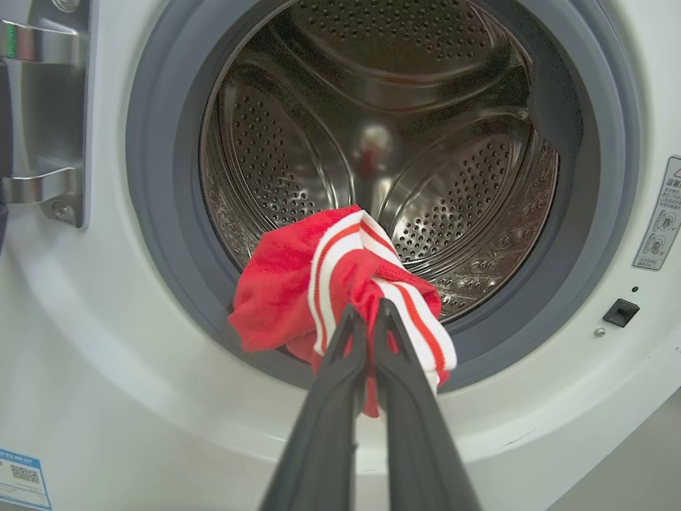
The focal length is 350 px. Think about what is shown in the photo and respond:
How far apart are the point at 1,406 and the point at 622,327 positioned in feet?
1.576

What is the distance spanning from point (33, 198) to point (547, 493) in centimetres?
47.9

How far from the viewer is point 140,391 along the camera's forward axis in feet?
0.888

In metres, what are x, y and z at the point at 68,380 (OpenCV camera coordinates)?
(-0.190, 0.088, 0.260)

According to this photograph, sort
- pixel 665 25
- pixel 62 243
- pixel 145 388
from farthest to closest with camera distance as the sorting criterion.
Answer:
pixel 145 388
pixel 62 243
pixel 665 25

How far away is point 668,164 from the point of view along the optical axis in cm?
18.1

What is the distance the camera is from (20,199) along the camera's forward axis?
180 mm

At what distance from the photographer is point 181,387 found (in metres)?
0.281

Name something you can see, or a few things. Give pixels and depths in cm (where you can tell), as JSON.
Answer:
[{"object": "clothes", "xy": [323, 299]}, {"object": "washing machine", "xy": [670, 91], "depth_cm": 16.3}]

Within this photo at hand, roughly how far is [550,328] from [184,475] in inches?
13.06

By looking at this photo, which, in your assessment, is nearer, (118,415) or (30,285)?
(30,285)

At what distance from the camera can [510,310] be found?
0.872 feet

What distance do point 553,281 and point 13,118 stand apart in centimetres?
32.1

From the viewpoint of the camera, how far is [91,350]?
0.250m

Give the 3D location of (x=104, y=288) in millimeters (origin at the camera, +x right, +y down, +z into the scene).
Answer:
(-152, 21, 240)

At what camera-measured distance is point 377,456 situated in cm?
31.3

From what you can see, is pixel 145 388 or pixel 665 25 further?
pixel 145 388

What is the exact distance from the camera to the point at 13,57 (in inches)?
5.85
